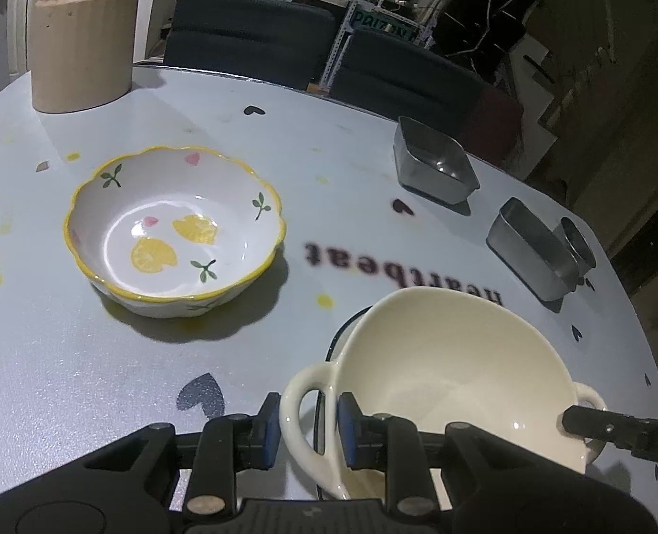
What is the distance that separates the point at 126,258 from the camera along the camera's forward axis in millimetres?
221

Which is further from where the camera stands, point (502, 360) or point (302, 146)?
point (302, 146)

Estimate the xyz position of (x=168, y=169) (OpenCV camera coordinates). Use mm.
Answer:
(-125, -81, 255)

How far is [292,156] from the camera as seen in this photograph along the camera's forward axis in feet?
1.263

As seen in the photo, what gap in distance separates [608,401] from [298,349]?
416 millimetres

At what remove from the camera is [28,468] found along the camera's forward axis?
12.1 centimetres

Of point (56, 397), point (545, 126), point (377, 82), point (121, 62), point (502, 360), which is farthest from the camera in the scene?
point (545, 126)

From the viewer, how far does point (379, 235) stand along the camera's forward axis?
0.346 m

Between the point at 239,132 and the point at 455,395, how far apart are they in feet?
1.147

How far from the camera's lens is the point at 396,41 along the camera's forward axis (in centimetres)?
75.0

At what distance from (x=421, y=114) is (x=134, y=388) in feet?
3.127

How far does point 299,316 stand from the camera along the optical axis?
25.4cm

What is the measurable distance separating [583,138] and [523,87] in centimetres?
91.3

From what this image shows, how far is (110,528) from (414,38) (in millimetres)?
2139

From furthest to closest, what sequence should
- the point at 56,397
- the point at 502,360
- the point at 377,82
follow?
the point at 377,82 → the point at 502,360 → the point at 56,397

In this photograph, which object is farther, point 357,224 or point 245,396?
point 357,224

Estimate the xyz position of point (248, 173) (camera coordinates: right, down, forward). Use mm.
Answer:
(-61, -74, 266)

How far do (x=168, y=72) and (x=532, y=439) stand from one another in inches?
24.35

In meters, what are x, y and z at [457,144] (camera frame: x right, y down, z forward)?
(0.187, -0.184, 0.479)

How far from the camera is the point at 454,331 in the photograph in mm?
216

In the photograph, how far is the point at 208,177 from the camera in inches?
10.58

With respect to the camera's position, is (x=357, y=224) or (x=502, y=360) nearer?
(x=502, y=360)

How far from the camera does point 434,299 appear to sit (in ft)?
0.686
